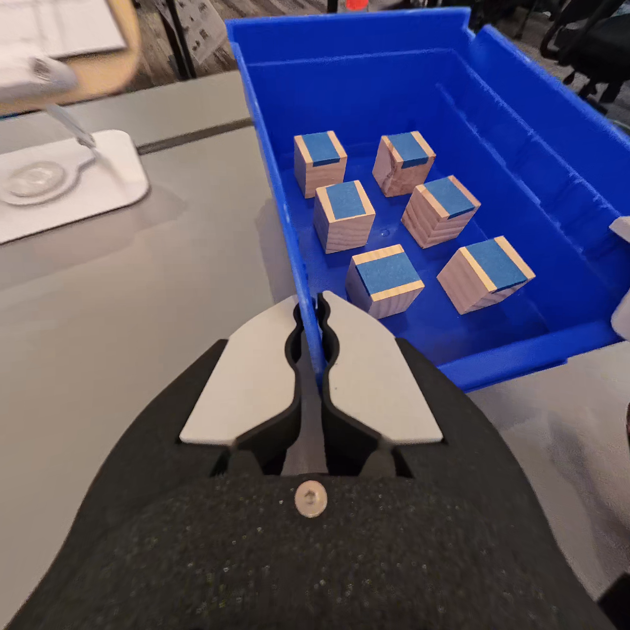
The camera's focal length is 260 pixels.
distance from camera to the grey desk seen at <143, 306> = 0.250 meters
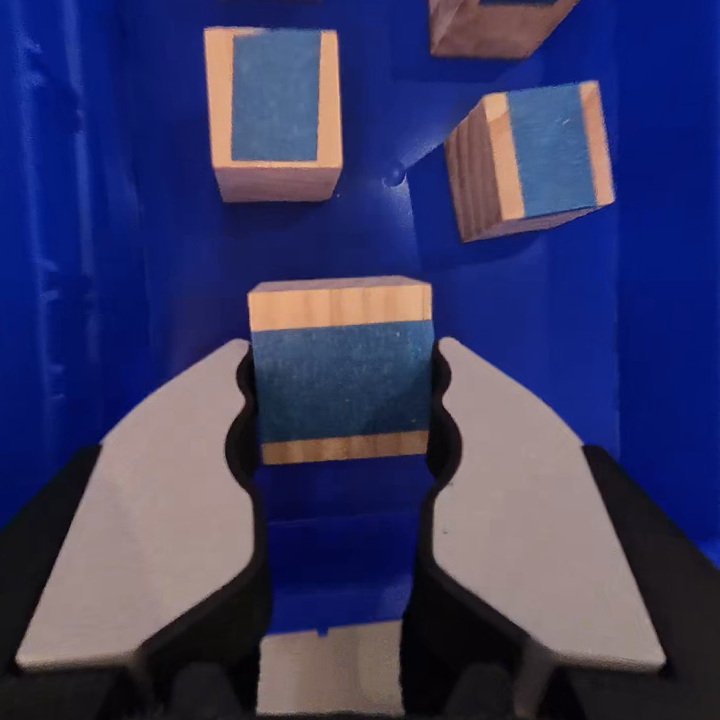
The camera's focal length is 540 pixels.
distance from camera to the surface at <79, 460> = 0.087 meters
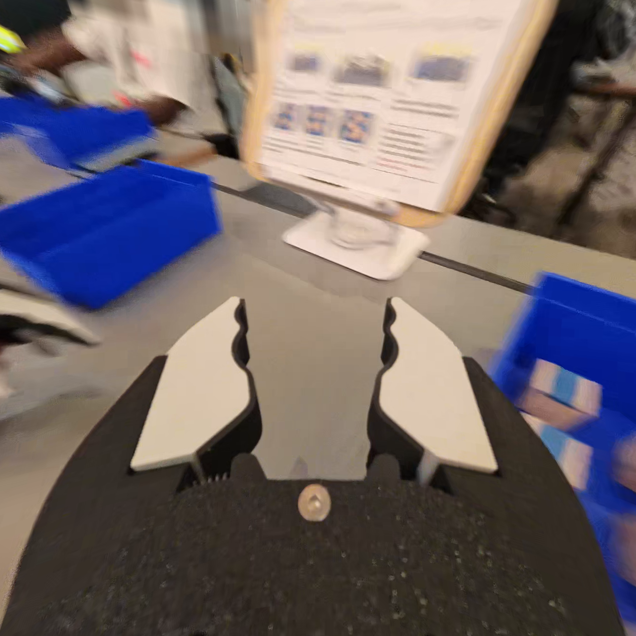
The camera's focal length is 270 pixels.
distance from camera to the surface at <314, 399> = 0.289 meters
